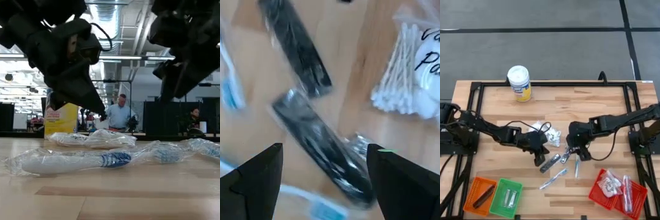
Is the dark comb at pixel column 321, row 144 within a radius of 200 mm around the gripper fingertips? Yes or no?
yes
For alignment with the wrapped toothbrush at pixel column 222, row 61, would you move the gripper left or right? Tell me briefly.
Left.
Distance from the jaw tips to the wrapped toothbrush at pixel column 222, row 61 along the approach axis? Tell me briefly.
The wrapped toothbrush at pixel column 222, row 61: 121 mm.
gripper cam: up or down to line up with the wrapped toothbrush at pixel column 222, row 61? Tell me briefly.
Up from the camera's view.
